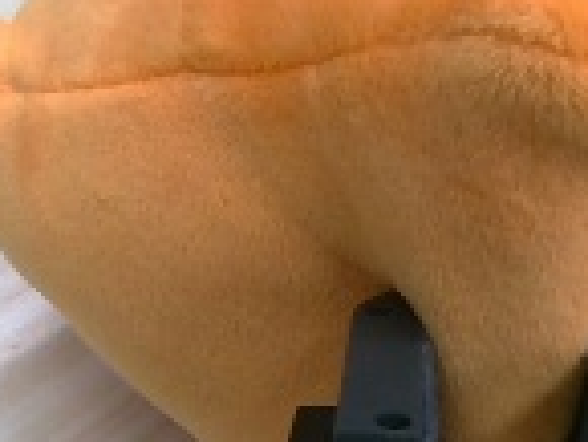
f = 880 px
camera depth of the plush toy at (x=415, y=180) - 0.09 m
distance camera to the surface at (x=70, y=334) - 0.17 m
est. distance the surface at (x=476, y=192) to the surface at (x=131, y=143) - 0.04 m
